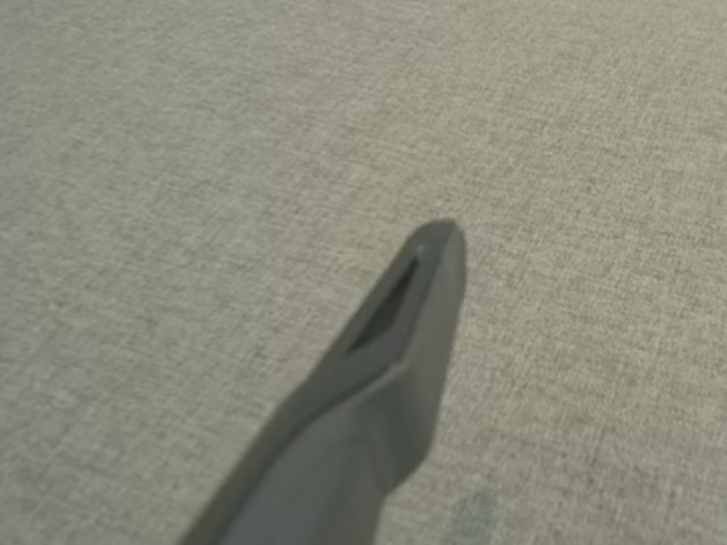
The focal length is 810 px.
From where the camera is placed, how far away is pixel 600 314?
157 millimetres

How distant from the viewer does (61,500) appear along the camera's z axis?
15.4 cm

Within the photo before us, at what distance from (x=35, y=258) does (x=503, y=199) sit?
10.0 centimetres

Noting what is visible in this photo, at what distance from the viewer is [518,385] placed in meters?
0.150

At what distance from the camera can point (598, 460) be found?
0.447ft

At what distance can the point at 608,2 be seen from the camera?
25.0 cm

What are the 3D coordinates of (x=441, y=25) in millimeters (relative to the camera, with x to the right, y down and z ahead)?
(23, -76, 247)

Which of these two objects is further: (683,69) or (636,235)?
(683,69)

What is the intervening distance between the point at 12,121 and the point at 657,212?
16.8cm

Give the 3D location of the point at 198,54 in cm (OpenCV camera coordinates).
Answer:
(-4.6, -6.3, 24.7)

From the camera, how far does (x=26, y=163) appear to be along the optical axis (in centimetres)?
22.1

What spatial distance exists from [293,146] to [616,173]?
0.080 metres

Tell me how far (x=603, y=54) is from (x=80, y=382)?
0.155m

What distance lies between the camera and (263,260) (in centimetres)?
18.4

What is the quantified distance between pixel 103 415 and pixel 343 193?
6.6 cm

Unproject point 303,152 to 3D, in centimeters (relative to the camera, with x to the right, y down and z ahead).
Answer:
(-1.4, -2.9, 20.7)

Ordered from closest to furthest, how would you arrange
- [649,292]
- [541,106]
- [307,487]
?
[307,487], [649,292], [541,106]

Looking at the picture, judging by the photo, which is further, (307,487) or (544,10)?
(544,10)

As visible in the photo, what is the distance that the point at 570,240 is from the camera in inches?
6.78

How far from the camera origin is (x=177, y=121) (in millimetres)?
225

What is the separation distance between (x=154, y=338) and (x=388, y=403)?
0.096 meters

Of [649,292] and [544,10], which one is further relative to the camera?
[544,10]

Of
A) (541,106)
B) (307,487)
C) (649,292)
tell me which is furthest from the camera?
(541,106)
